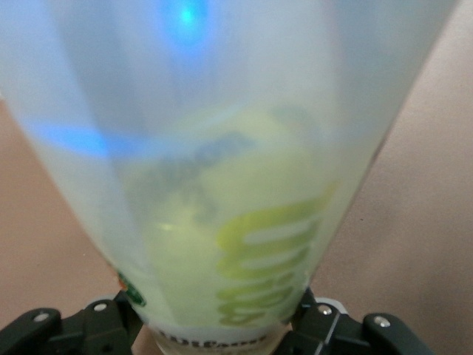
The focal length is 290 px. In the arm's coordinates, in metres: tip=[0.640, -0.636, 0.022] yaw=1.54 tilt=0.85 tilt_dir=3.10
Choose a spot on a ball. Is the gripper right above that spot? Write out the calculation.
Ball: pixel (244, 251)
Going straight down, the gripper lands at: (220, 289)
Offset right in the picture ≈ 0.012 m
Offset up in the picture ≈ -0.008 m (as if seen from straight overhead; perspective puts the point's pixel above the landing spot)
Picture right, in the arm's axes = (cos(yaw), sin(yaw)) = (cos(1.54), sin(1.54)) = (0.031, 1.000)
Picture up, in the arm's axes = (-sin(yaw), cos(yaw)) = (-1.000, 0.031)
Move = offset right × picture right + offset up × picture up = 0.012 × (0.031, 1.000) + (-0.008) × (-1.000, 0.031) = (0.008, 0.012) m
Goal = tip + move = (0.640, -0.636) + (0.008, 0.012) = (0.648, -0.624) m
Length of the move = √(0.008² + 0.012²) = 0.014 m
Lined up (within 0.02 m)? 0.014 < 0.02, so yes
